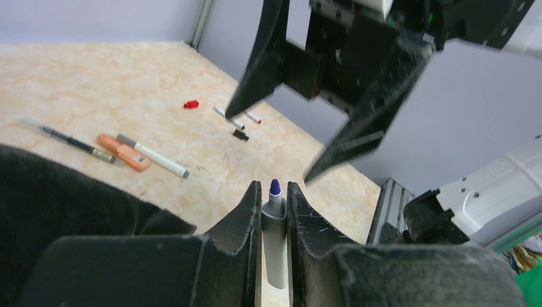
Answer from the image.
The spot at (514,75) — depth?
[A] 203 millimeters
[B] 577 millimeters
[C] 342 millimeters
[B]

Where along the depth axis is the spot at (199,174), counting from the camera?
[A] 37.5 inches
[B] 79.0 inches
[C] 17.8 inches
[C]

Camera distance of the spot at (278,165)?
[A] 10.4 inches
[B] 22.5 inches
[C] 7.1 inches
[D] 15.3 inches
[B]

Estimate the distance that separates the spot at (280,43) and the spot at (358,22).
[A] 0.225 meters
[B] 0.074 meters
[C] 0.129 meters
[B]

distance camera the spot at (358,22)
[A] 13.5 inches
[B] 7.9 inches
[B]

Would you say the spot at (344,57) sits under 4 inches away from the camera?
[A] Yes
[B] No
[B]

